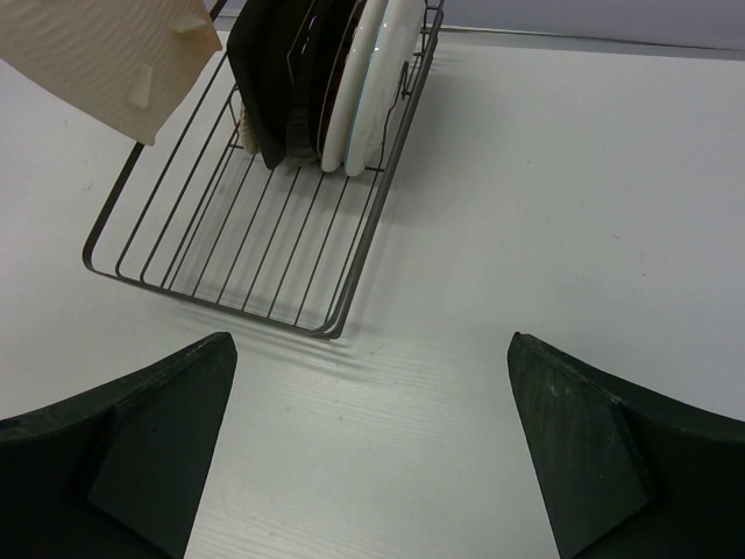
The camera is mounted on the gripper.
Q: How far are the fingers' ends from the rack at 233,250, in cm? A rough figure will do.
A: Roughly 40 centimeters.
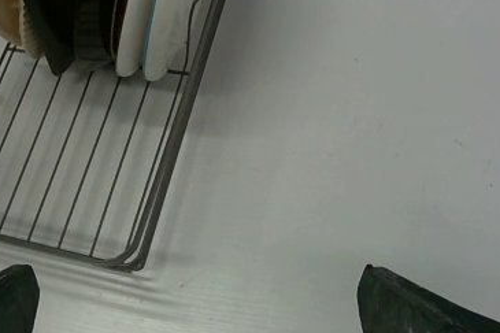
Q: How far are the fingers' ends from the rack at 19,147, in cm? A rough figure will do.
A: Roughly 42 centimeters.
